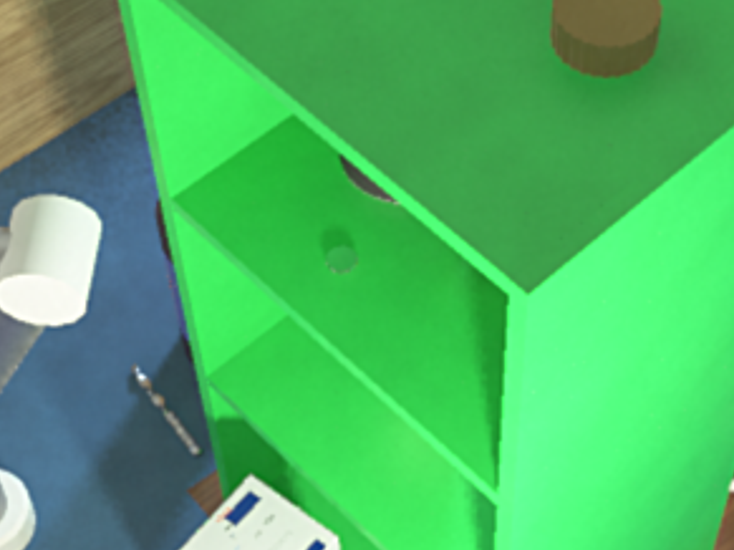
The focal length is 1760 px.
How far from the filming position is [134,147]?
5.482ft

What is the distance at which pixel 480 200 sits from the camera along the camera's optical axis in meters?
0.82

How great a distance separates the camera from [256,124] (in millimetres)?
1109

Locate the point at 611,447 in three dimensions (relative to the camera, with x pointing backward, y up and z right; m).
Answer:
(-1.023, -0.101, 0.143)

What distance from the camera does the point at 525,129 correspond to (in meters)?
0.85

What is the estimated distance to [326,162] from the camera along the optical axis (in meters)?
1.11

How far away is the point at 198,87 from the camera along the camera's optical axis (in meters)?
1.04

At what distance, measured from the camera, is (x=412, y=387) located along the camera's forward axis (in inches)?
39.80

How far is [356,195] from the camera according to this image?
1091 millimetres

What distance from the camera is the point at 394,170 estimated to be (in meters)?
0.84
